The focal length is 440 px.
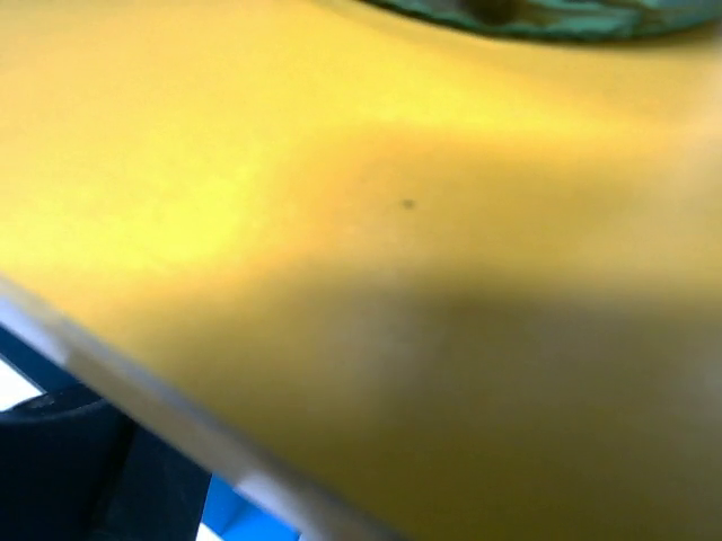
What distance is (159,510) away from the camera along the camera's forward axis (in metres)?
0.092

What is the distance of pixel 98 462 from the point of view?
0.231ft

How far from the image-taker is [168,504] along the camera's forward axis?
0.096 m

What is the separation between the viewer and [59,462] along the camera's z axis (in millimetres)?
61

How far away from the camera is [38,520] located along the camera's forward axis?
62 mm

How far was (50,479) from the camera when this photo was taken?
0.198ft

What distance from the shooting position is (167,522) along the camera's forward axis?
0.096 m

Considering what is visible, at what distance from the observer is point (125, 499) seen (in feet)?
0.257
